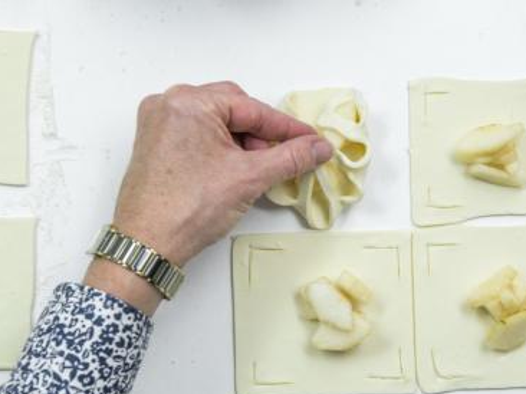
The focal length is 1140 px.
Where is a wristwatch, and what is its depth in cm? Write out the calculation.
Location: (138, 260)
Edges: (98, 235), (180, 286)
Apparent size = sqrt((180 - 98)^2 + (286 - 235)^2) = 97 px
Physical size ≈ 5.6 cm
Distance from the camera = focal length * physical size / apparent size = 1140 * 5.6 / 97 = 65.8 cm
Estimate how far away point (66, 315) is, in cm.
63.3
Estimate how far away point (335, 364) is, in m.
0.741
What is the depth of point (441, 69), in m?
0.757
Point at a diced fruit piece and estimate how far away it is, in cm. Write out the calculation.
Location: (486, 141)
Edges: (454, 153), (522, 128)
Apparent size = sqrt((522 - 454)^2 + (153 - 128)^2) = 72 px
Physical size ≈ 4.6 cm
Distance from the camera = focal length * physical size / apparent size = 1140 * 4.6 / 72 = 72.8 cm
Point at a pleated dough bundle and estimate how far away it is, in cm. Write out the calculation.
Location: (341, 166)
Edges: (318, 227), (338, 89)
Apparent size = sqrt((338 - 318)^2 + (227 - 89)^2) = 139 px
Physical size ≈ 8.9 cm
Distance from the camera = focal length * physical size / apparent size = 1140 * 8.9 / 139 = 73.0 cm
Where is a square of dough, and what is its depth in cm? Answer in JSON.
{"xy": [467, 327], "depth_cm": 74.7}
